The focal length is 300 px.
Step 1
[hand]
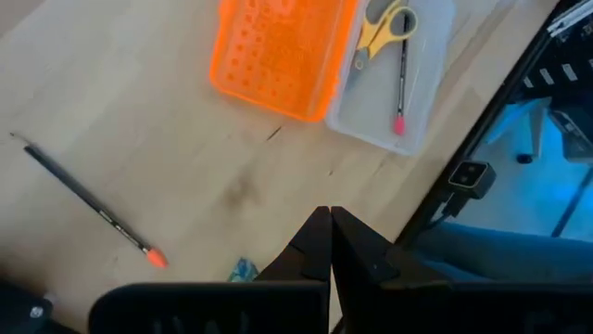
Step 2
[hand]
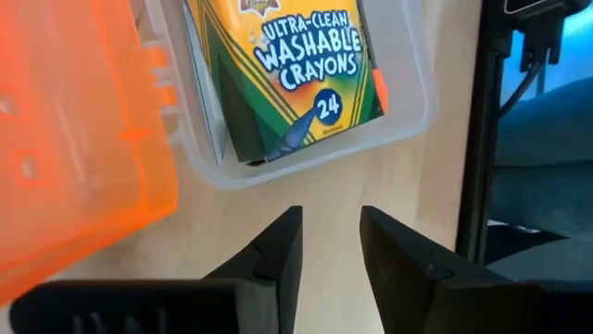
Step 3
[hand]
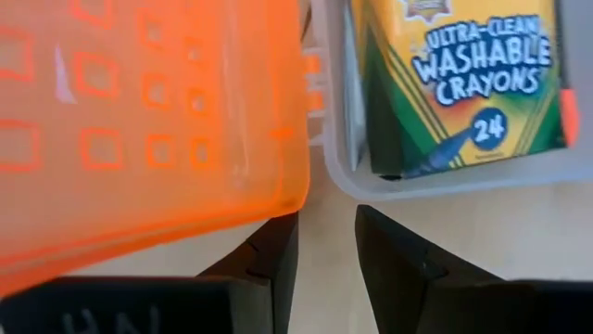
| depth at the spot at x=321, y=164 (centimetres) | 15.1 |
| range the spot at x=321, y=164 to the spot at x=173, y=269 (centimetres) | 8.7 |
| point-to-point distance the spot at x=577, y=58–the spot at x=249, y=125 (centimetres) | 17.3 |
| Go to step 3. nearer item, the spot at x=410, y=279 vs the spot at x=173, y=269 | spot at x=410, y=279 |
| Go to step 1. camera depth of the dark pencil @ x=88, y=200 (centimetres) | 29.0 |
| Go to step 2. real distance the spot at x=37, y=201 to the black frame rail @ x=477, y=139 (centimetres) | 27.6 |
